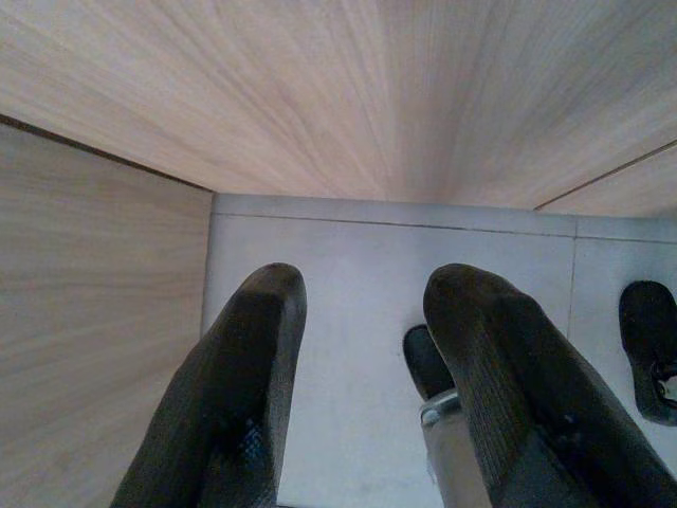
[INFO] the spot at <72, 61> observed depth (centimeters): 21
[INFO] the spot at <72, 61> ↔ the tiled floor at <349, 308> distance (centimeters): 54
[INFO] est. distance the spot at <249, 37> to the spot at <175, 336> (centimeters): 56
[INFO] camera range to the tiled floor at <349, 308> (centimeters): 69
[INFO] shallower of the spot at <249, 37> and the spot at <175, 336>: spot at <249, 37>
